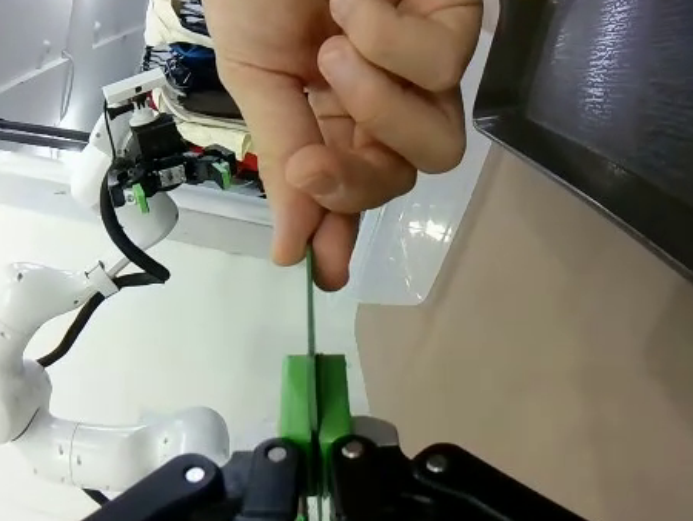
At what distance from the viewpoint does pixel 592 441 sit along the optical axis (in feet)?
0.977

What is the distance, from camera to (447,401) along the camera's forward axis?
0.504m

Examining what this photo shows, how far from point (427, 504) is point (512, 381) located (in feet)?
1.074

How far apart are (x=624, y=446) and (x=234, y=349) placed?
1.798 m

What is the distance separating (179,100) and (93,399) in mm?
1248

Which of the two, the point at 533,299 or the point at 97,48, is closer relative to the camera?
the point at 533,299

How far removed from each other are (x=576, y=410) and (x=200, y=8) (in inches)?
63.52

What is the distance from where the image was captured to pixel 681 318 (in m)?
0.250

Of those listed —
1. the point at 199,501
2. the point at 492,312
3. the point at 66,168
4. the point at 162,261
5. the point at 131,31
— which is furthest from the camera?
the point at 131,31

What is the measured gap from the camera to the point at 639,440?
0.852 feet

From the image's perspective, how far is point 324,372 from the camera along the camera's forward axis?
0.461 ft

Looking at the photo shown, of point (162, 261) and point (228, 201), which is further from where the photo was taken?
point (228, 201)

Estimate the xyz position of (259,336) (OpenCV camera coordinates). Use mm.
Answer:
(-308, 274, 1952)

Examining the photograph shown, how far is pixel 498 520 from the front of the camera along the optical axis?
0.087 metres

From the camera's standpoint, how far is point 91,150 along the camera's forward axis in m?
0.699

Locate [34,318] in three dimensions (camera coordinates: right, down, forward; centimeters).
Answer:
(-47.0, 9.3, 74.6)

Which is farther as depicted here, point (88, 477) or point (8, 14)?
point (8, 14)

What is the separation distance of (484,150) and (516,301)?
0.161m

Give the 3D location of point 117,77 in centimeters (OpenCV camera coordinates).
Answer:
(-228.5, -182.6, 503.3)

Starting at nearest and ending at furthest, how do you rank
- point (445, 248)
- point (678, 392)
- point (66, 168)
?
point (678, 392)
point (445, 248)
point (66, 168)

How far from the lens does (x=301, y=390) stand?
13.4 cm

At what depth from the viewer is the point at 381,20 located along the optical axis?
0.157 m

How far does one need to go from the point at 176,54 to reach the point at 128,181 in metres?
1.218
